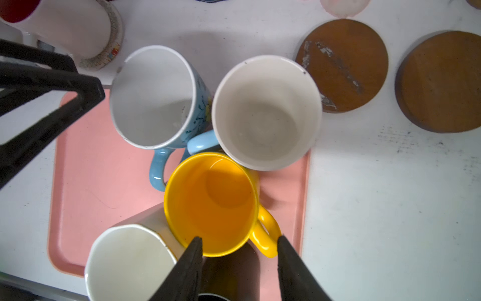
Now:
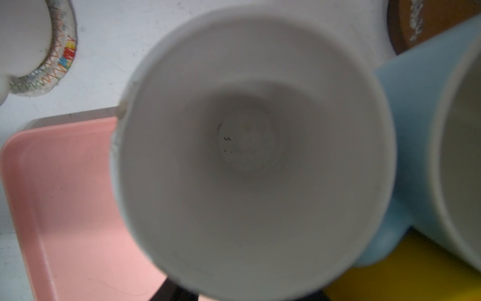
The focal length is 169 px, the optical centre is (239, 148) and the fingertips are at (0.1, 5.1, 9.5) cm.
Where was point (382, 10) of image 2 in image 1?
[293, 52]
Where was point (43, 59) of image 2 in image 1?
[100, 52]
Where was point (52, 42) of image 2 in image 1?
[107, 44]
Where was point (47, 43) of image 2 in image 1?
[105, 44]
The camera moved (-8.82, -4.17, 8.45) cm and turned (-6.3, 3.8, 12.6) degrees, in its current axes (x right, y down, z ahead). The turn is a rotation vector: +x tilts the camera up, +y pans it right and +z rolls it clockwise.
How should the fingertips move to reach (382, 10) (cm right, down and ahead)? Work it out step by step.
Match in image 1: (293, 52)
Lens distortion: small
Without the rotation = (293, 52) rotated by (6.3, -3.8, -12.6) degrees = (259, 18)
Shift in x = 259 − 382 = -123 px
Pixels from centre = 259 − 239 = 20 px
Depth = (focal length × move right − pixels from centre × move ahead) / shift = (169 × (-8.82) − 20 × 8.45) / (-123) = (-1490.58 − 169) / (-123) = -1659.58 / (-123) = 13.5 cm
Right of the camera ≈ 11.5 cm
Down from the camera ≈ -10.3 cm
From the fingertips = (right, down, depth) − fingertips = (11.5, -10.3, 13.5) − (0.1, 5.1, 9.5) = (11.4, -15.4, 4.0) cm
Is that point where the fingertips would close? no
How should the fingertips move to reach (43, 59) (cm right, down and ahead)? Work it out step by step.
Match in image 1: (100, 52)
Lens distortion: small
Without the rotation = (100, 52) rotated by (6.3, -3.8, -12.6) degrees = (47, 58)
Shift in x = 47 − 43 = 4 px, too small to triangulate
Depth ≈ 14.5 cm
Right of the camera ≈ -16.8 cm
Down from the camera ≈ -7.1 cm
From the fingertips = (right, down, depth) − fingertips = (-16.8, -7.1, 14.5) − (0.1, 5.1, 9.5) = (-16.9, -12.2, 5.0) cm
Is that point where the fingertips would close? no
